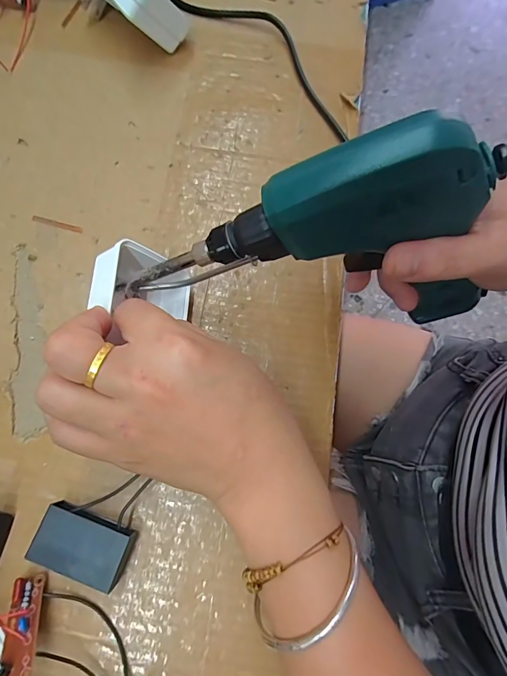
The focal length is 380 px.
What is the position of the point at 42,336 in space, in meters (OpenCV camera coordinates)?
(-0.136, -0.001, 0.240)

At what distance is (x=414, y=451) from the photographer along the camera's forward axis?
1.167 ft

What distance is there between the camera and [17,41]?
12.00 inches

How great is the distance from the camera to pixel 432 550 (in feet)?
1.07

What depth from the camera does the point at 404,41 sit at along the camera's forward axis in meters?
1.42

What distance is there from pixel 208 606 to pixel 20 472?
0.430ft

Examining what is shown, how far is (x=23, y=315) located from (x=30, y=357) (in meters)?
0.03

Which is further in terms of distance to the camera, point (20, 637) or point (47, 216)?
point (47, 216)

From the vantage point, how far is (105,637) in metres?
0.20

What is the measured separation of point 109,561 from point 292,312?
0.17 metres

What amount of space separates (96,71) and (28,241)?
15.2cm

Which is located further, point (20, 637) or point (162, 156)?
point (162, 156)

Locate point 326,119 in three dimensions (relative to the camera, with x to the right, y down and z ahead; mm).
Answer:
(54, -163, 289)

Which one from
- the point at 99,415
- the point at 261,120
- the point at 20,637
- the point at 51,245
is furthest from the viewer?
the point at 261,120

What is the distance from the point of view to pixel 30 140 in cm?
28.0

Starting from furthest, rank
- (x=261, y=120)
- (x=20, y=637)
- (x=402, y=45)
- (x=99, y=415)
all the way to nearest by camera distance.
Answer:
(x=402, y=45)
(x=261, y=120)
(x=20, y=637)
(x=99, y=415)

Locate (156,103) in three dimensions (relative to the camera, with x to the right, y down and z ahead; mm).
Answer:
(-74, -180, 292)

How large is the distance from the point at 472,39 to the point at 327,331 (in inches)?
69.82

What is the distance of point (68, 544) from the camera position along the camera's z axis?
193 millimetres

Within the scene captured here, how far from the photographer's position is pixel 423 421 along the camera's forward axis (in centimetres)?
37.2

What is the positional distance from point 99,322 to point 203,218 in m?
0.13

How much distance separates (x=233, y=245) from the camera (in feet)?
0.61

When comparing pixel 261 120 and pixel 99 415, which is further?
pixel 261 120
